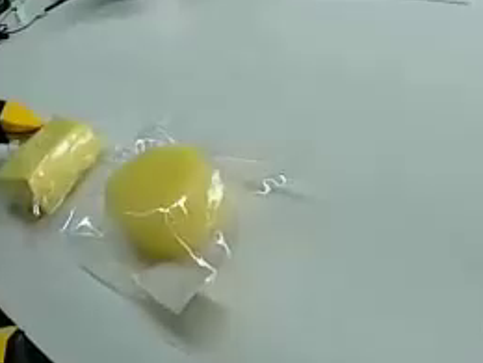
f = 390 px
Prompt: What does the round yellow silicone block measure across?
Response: 7.1 cm.

